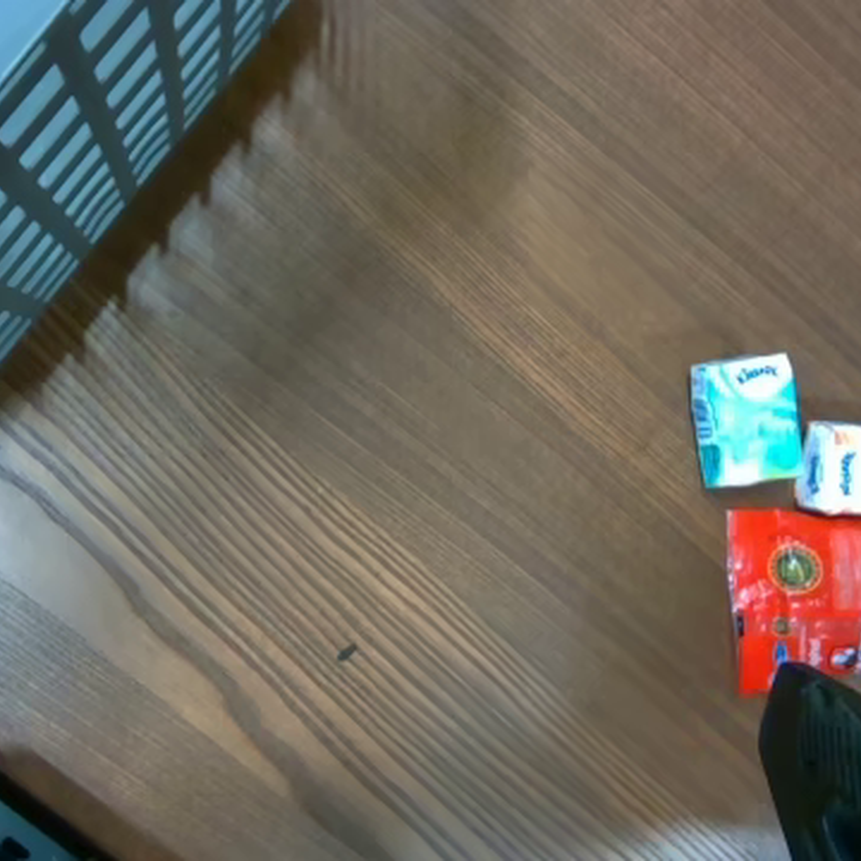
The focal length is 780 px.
The approach-axis offset between the TCP and the teal pack is 0.33 m.
Aligning the TCP with the teal pack requires a shift to the right.
